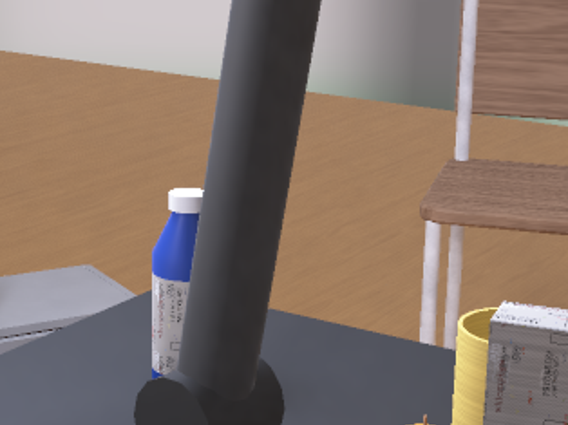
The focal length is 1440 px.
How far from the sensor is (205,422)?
79.6 centimetres

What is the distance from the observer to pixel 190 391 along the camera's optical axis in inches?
31.51

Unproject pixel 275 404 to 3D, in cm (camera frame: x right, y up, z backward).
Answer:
(-0.5, -11.2, -83.9)

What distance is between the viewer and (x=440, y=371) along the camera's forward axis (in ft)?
4.021

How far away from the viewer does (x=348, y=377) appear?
120.8 centimetres

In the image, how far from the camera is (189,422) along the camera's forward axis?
805 millimetres

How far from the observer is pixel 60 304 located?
2116 millimetres

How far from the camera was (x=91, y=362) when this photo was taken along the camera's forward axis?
4.016ft

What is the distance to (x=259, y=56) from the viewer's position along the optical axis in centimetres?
73.8

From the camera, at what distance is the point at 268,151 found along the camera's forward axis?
2.486 feet
